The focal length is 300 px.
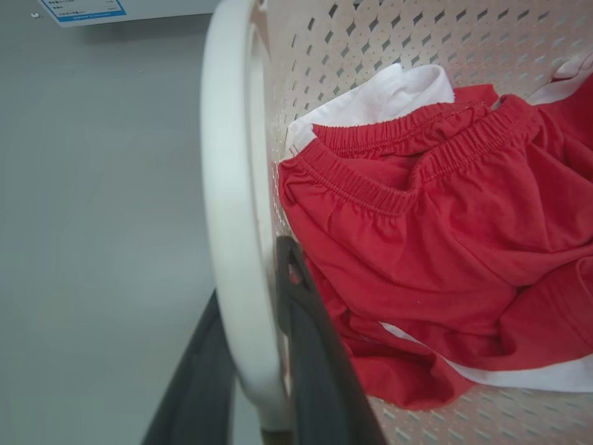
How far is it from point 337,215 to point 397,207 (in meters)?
0.031

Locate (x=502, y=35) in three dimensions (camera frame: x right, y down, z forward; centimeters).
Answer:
(12.2, -11.1, 18.8)

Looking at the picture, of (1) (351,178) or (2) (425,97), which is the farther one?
(2) (425,97)

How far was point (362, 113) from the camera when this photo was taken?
0.648 feet

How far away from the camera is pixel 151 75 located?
0.796 ft

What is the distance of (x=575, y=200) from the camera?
6.82 inches

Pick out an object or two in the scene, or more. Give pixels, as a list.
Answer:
- handle (230, 155)

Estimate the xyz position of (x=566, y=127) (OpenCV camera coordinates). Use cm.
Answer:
(17.7, -6.2, 20.9)

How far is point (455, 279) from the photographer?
17.6cm

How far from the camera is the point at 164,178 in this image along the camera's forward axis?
231 millimetres

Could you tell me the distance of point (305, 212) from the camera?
0.172 metres

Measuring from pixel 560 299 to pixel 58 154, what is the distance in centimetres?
35.8

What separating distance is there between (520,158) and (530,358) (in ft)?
0.358

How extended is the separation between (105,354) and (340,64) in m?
0.254

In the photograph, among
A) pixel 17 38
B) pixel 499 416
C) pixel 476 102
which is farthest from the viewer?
pixel 17 38

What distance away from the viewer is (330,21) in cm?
15.5

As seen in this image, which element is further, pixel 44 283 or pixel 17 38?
pixel 17 38

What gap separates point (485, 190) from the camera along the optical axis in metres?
0.172
